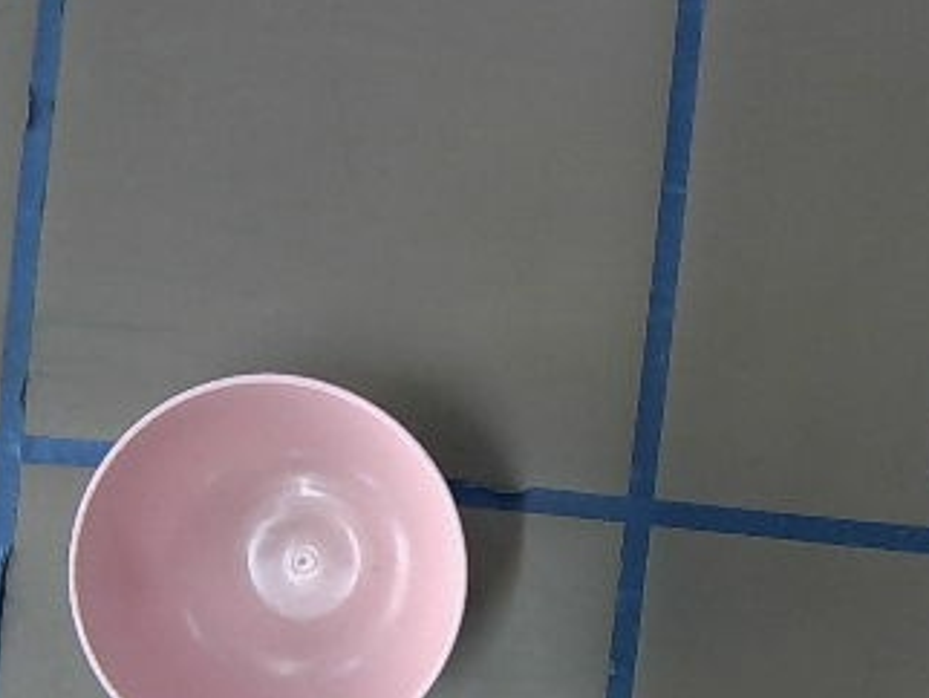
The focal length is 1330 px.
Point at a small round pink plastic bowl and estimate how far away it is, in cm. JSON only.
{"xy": [263, 543], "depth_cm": 50.0}
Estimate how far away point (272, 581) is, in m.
0.499
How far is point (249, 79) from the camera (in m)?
0.504
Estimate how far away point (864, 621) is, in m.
0.500
